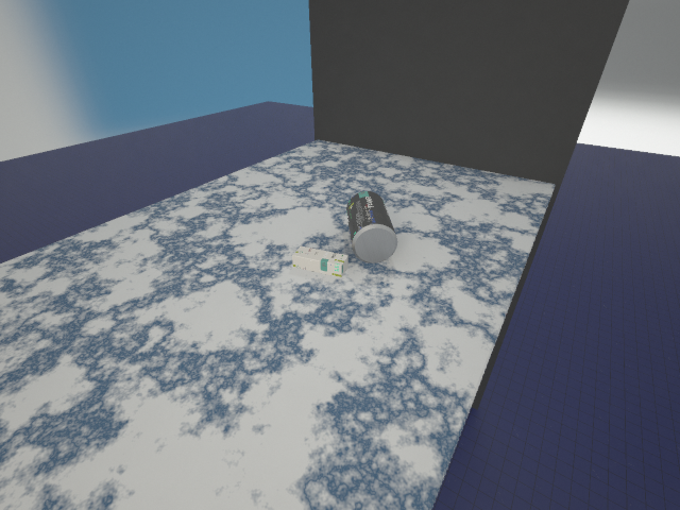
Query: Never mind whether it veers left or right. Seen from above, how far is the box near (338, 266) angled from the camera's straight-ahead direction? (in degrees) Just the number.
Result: 69
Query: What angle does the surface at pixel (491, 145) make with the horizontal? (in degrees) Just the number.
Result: 90
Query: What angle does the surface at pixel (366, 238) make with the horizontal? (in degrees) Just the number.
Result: 89
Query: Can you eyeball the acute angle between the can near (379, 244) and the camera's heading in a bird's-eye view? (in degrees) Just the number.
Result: 3
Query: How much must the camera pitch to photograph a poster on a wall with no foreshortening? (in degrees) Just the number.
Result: 34
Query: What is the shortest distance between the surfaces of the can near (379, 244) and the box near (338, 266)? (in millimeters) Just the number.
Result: 11
